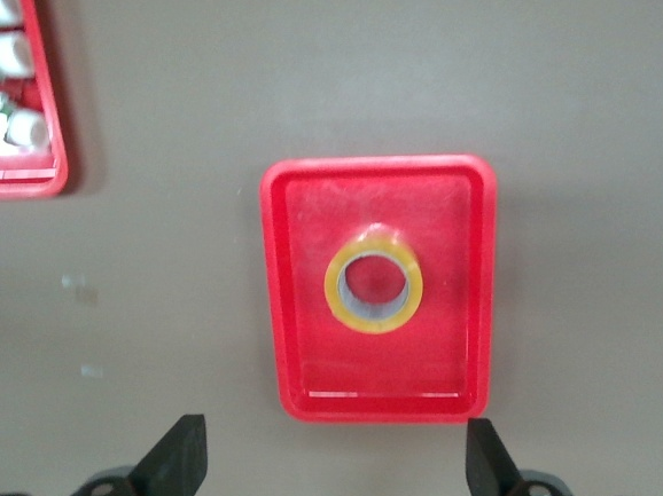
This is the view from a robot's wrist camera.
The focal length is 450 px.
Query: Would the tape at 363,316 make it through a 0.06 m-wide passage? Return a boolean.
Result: false
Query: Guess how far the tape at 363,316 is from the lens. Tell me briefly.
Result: Along the camera's viewing axis, the tape at 363,316 is 0.515 m out.
